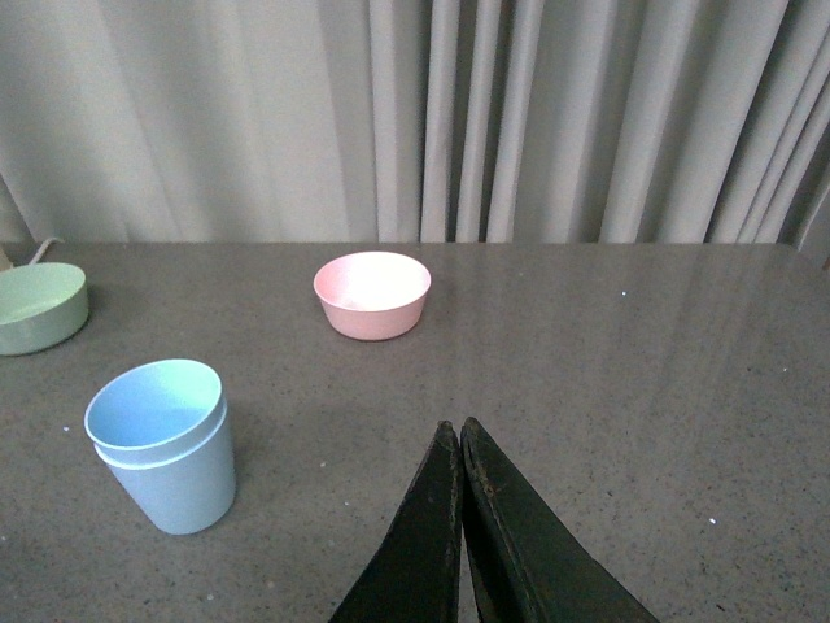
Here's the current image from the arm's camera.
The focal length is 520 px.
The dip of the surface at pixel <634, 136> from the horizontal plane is 87°.
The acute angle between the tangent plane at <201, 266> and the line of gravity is 90°.
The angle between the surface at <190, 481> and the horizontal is 82°.
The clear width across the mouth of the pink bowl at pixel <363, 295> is 119 millimetres.
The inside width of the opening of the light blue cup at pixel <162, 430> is 72 millimetres.
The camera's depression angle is 33°.
